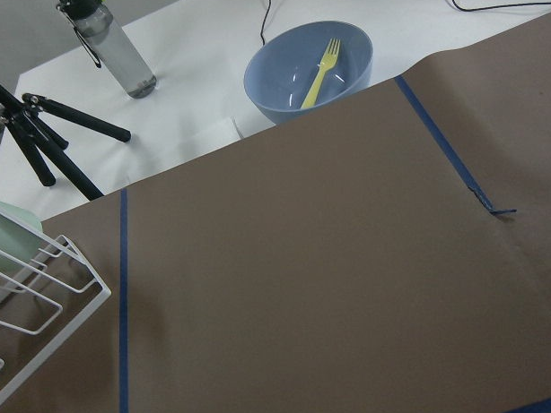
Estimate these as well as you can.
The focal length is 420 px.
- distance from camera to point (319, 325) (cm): 38.1
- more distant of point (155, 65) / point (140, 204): point (155, 65)
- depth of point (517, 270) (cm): 36.2
